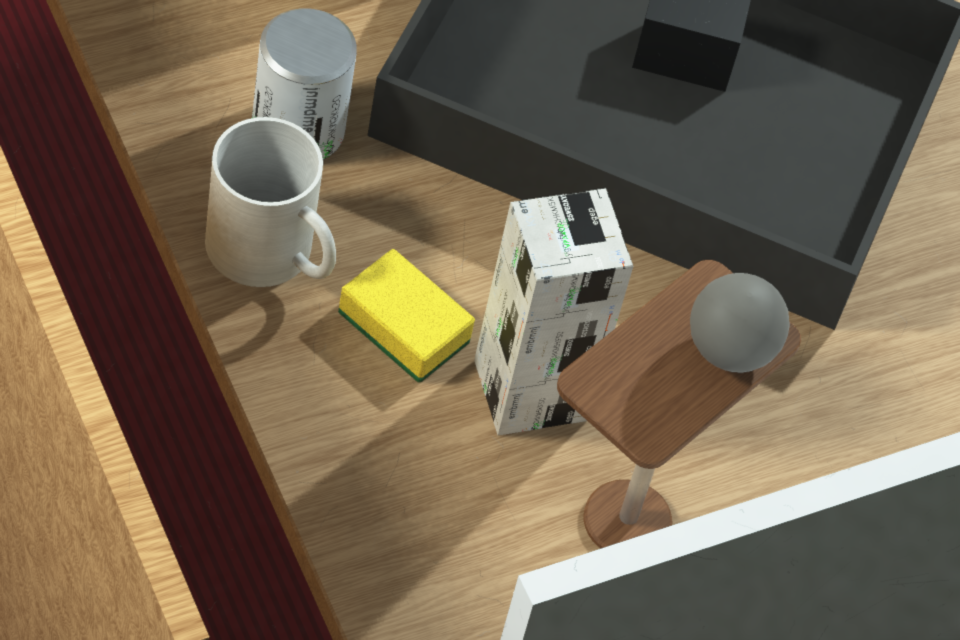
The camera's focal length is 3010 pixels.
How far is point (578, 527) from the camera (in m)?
2.218
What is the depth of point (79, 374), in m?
1.872
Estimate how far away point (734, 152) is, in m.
2.430
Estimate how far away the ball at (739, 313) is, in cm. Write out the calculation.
True size: about 6.5 cm
Edges: (739, 273), (739, 371)
Size in the image = 371 - 273 = 98 px
Distance = focal length * true size / size in the image = 3010 * 6.5 / 98 = 199.6 cm
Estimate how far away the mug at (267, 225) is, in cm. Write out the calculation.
True size: about 13.0 cm
Edges: (251, 119), (276, 284)
Size in the image = sqrt((276 - 251)^2 + (284 - 119)^2) = 167 px
Distance = focal length * true size / size in the image = 3010 * 13.0 / 167 = 234.3 cm
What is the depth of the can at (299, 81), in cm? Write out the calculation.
True size: about 7.3 cm
Edges: (256, 75), (350, 89)
Size in the image = sqrt((350 - 256)^2 + (89 - 75)^2) = 95 px
Distance = focal length * true size / size in the image = 3010 * 7.3 / 95 = 231.3 cm
